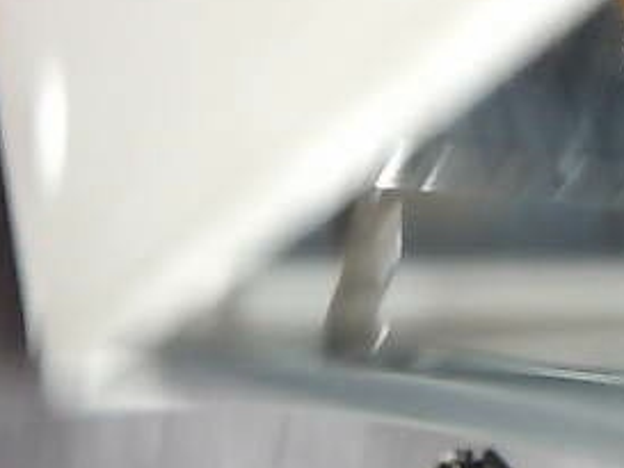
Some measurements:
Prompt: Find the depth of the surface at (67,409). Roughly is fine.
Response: 0.26 meters

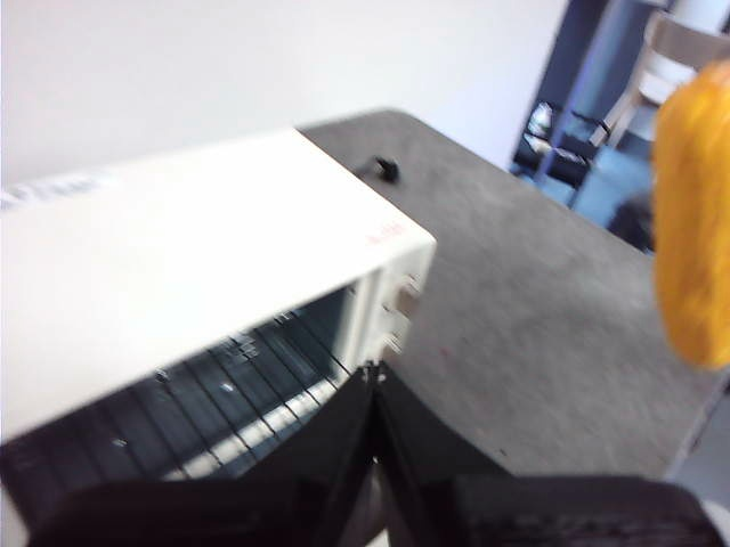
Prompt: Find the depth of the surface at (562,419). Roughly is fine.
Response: 0.58 meters

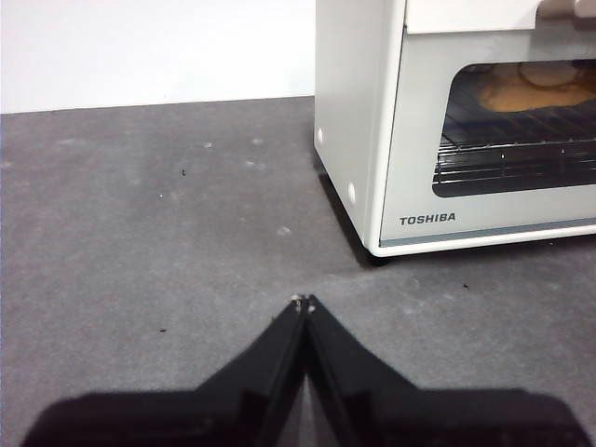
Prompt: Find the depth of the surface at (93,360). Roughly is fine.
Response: 0.26 meters

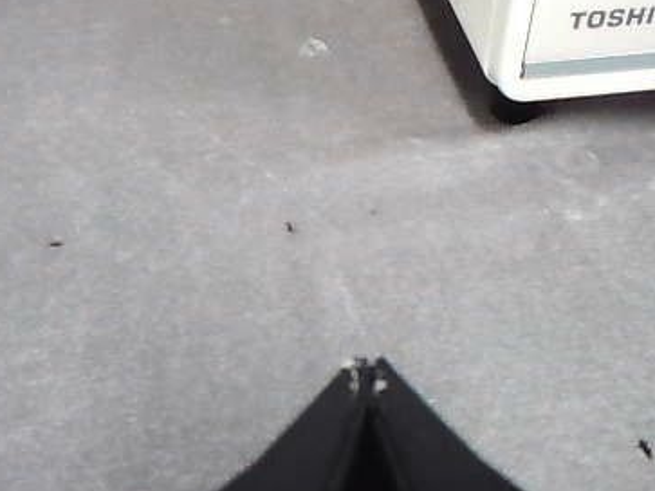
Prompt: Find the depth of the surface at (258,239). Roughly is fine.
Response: 0.26 meters

